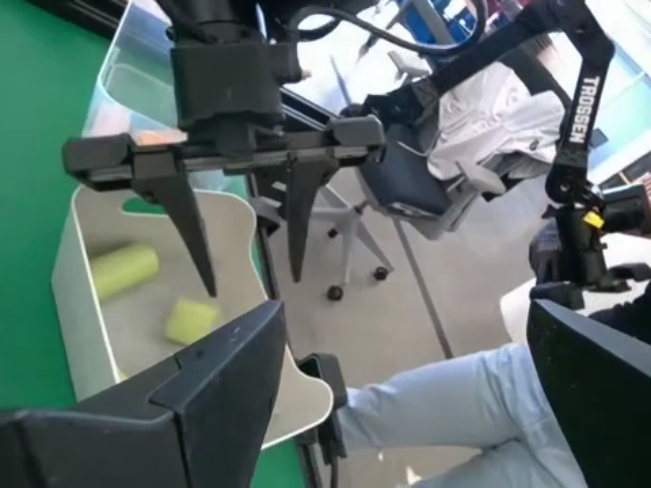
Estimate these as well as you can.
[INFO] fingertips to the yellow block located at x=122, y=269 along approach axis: 199 millimeters.
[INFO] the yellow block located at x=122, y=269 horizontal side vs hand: Left.
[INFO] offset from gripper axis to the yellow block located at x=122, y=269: Left 189 millimeters; down 68 millimeters.
